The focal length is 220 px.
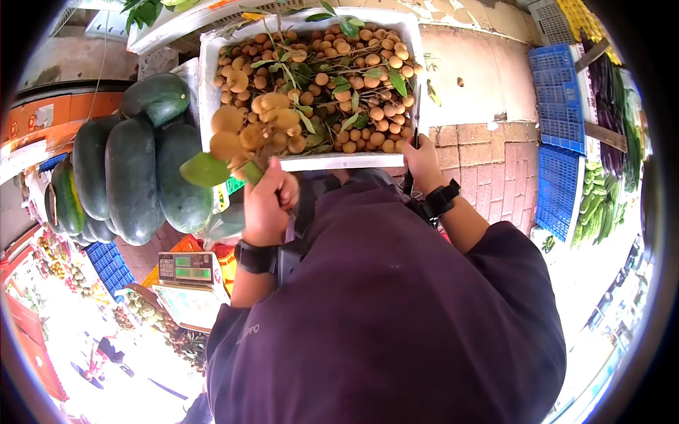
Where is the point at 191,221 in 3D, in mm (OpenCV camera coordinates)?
(-317, 27, 446)

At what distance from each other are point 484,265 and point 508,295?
0.179ft

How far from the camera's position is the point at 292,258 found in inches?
8.95

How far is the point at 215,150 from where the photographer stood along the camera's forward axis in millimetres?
149

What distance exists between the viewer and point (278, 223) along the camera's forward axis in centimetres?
24.4

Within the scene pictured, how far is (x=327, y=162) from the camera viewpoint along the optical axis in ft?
1.474

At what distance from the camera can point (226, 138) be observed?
0.153 m

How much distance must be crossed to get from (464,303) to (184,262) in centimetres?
75.2

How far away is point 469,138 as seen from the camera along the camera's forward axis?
2.821ft

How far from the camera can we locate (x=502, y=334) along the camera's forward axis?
0.087 m

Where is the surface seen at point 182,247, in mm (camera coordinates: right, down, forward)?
(-610, 161, 776)

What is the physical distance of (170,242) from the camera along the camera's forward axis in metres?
1.127

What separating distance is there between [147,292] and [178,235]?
42.7 centimetres

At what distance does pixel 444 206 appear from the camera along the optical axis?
27.5 centimetres

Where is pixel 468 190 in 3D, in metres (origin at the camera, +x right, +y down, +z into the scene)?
(0.768, -0.107, 0.979)
